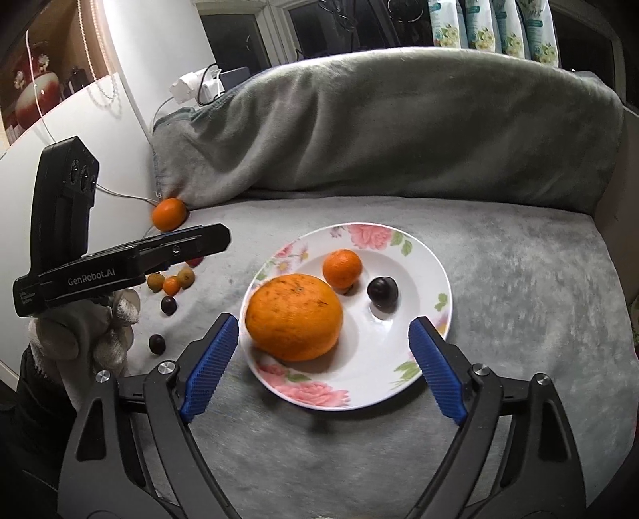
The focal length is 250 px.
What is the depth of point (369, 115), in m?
0.26
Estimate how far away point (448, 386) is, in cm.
6.9
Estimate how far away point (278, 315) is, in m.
0.16
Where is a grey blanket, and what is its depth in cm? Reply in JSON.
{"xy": [256, 435], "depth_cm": 14.9}
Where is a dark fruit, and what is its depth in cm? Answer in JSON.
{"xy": [382, 290], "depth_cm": 19.7}
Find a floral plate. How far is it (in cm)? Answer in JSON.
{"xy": [371, 363], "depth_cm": 16.9}
